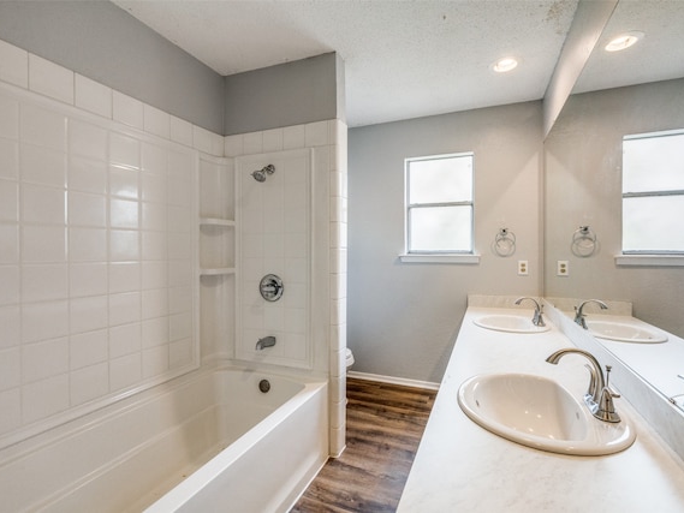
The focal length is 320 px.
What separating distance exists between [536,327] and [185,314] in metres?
2.14

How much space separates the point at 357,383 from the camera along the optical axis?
2926 mm

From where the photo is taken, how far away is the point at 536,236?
2453mm

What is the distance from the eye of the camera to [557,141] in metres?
2.03

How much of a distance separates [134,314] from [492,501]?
1.70 m

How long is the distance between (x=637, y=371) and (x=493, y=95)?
210cm

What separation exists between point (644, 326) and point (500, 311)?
4.33ft

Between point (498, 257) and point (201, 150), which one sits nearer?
point (201, 150)

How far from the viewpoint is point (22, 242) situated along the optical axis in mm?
1272

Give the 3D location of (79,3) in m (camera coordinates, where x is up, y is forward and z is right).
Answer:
(1.09, 1.44, -1.13)

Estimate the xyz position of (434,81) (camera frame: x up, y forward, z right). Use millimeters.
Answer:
(1198, 2193, 637)

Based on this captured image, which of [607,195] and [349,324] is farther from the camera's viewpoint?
[349,324]

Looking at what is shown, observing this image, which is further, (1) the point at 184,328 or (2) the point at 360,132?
(2) the point at 360,132

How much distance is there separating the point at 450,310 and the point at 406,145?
147 centimetres

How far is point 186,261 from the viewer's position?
6.40 ft

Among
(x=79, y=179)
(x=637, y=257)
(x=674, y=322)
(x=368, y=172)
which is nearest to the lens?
(x=674, y=322)

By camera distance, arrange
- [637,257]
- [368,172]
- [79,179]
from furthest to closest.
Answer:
[368,172], [79,179], [637,257]

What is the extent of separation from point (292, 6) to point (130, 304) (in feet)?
5.40

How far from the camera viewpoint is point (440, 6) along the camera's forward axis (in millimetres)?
1530

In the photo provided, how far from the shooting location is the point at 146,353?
1718mm

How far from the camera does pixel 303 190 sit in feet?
6.42

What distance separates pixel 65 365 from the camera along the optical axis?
140cm

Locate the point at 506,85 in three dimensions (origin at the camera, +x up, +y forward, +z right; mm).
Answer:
(1195, 2232, 1158)
